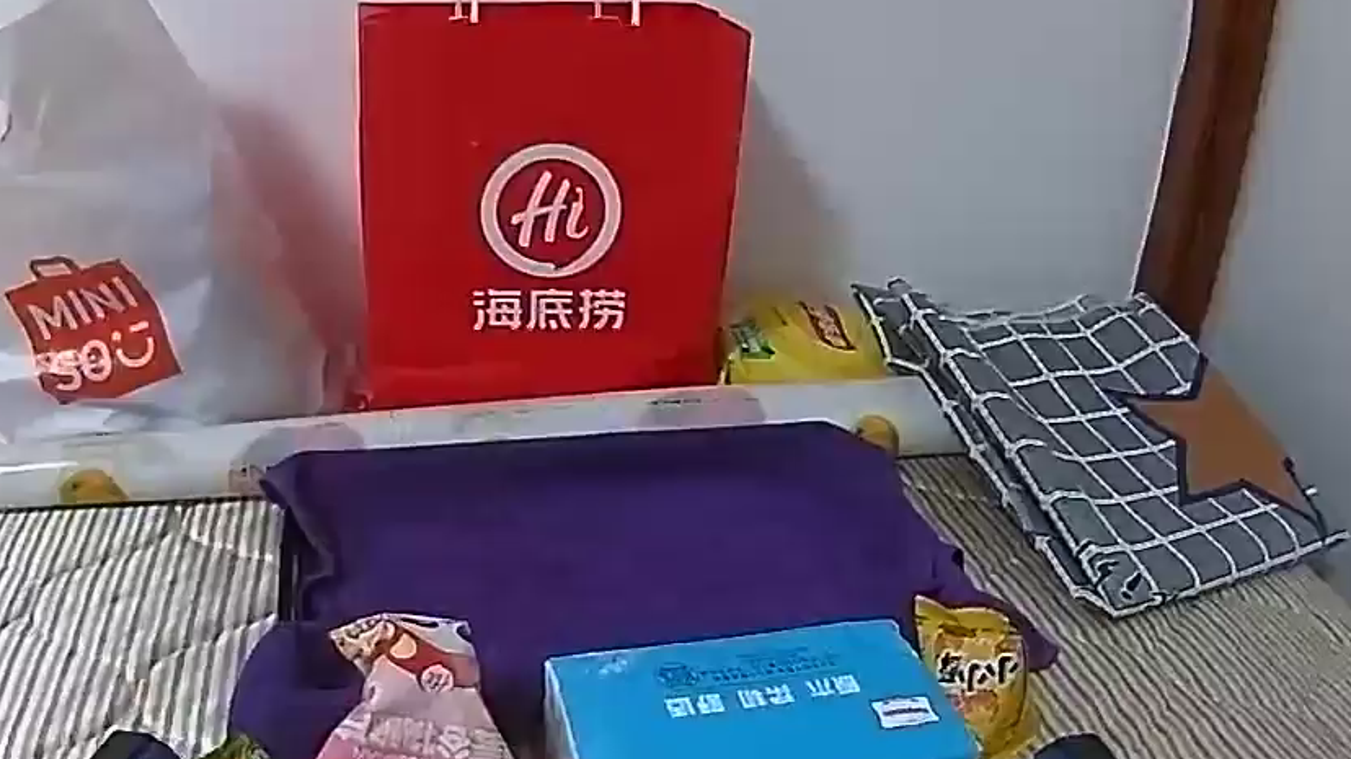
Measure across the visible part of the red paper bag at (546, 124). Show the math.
True size ≈ 22.5 cm
Opposite edges: (359, 124), (741, 124)
Apparent size = 741 - 359 = 382 px
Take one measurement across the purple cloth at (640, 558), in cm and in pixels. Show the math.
True size ≈ 33.7 cm
Opposite edges: (284, 616), (919, 514)
Apparent size = √((919 - 284)² + (616 - 514)²) = 643 px
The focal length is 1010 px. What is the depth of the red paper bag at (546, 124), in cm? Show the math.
Distance from the camera = focal length × true size / apparent size = 1010 × 22.5 / 382 = 59.5 cm
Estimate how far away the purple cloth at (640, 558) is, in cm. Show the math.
Distance from the camera = focal length × true size / apparent size = 1010 × 33.7 / 643 = 52.9 cm
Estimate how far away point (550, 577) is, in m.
0.524
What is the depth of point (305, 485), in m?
0.539
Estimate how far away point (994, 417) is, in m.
0.593
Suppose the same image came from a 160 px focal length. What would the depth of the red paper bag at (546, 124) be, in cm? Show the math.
Distance from the camera = focal length × true size / apparent size = 160 × 22.5 / 382 = 9.4 cm
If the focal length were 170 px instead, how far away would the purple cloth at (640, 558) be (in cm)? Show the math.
Distance from the camera = focal length × true size / apparent size = 170 × 33.7 / 643 = 8.9 cm
